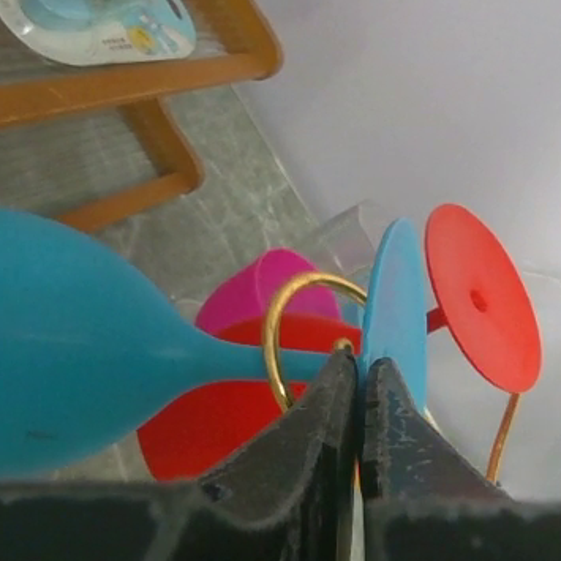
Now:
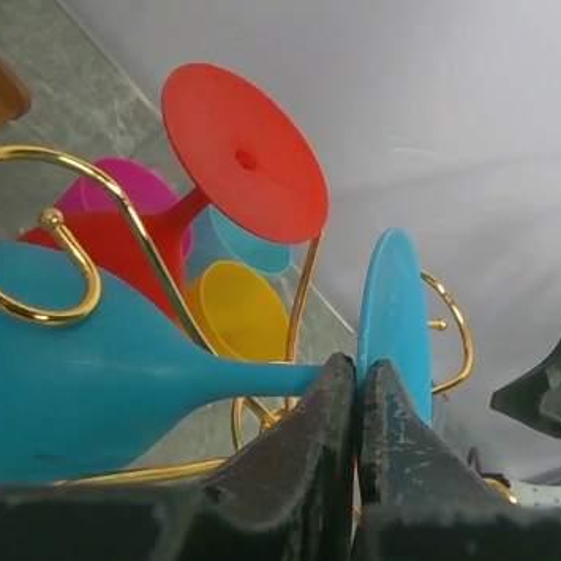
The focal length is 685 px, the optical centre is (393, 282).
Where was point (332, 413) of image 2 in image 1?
on the gripper
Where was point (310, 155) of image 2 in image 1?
[525, 299]
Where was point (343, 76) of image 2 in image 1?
[485, 196]
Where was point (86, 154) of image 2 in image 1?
[240, 234]
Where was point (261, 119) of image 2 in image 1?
[489, 259]
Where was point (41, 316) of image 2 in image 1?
hidden
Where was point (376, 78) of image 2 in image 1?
[518, 202]
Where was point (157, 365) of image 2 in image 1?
moved
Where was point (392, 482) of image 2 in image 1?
on the gripper
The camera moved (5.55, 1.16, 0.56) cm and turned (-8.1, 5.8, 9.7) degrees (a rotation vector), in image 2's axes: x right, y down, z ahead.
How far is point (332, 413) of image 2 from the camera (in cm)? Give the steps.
Match in image 1: it moves with the camera, so can't triangulate
Depth ≈ 10.6 cm
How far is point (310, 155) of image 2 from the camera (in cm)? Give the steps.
Match in image 1: (525, 299)
Lens distortion: small
Without the rotation = (525, 299) rotated by (8.1, -5.8, -9.7) degrees = (448, 186)
Disparity in x = 448 - 310 = 138 px
Pixels from centre = 448 - 393 = 55 px
Depth = (focal length · move right - pixels from centre · move ahead) / disparity = (685 · 5.55 - 55 · 0.56) / 138 = (3801.75 - 30.8) / 138 = 3770.95 / 138 = 27.3 cm
